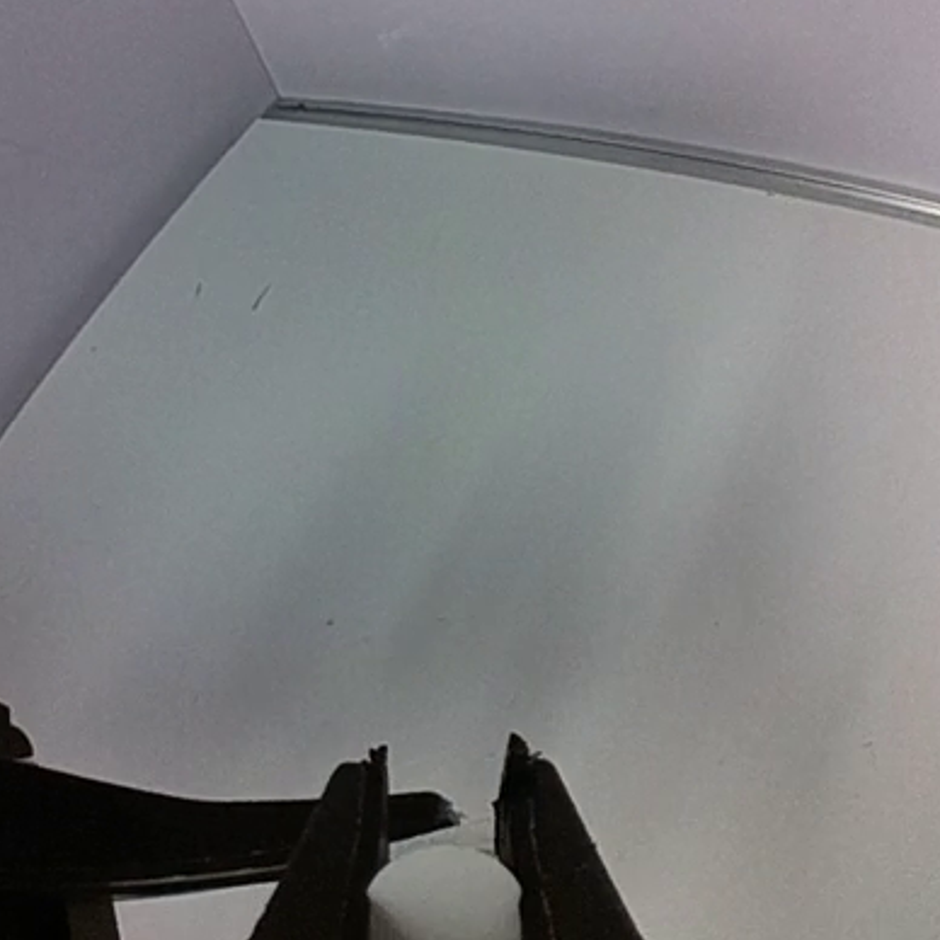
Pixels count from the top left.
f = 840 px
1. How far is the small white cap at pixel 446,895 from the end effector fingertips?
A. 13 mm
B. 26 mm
B
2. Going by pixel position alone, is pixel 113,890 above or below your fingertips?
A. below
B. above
A
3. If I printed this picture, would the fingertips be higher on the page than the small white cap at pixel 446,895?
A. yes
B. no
A
